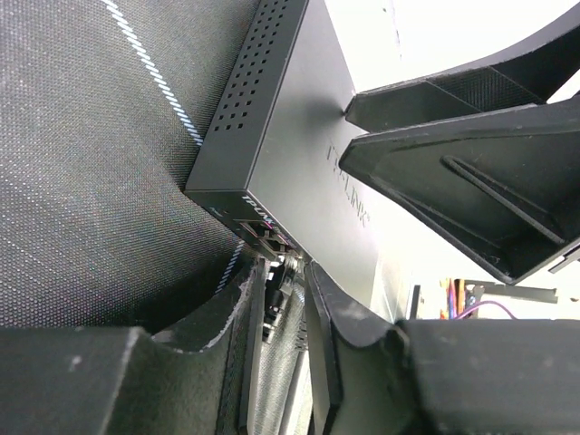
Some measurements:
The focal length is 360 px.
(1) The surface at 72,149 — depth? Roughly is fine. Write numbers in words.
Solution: Eight centimetres.
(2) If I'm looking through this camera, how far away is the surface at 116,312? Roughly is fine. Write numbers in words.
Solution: Nine centimetres.
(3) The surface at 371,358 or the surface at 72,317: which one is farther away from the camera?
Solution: The surface at 72,317.
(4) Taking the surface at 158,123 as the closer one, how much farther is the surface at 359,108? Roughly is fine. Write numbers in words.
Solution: Seven centimetres.
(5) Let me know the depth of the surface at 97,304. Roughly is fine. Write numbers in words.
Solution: Nine centimetres.
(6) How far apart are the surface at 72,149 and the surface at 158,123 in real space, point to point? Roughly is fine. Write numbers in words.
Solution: Three centimetres.
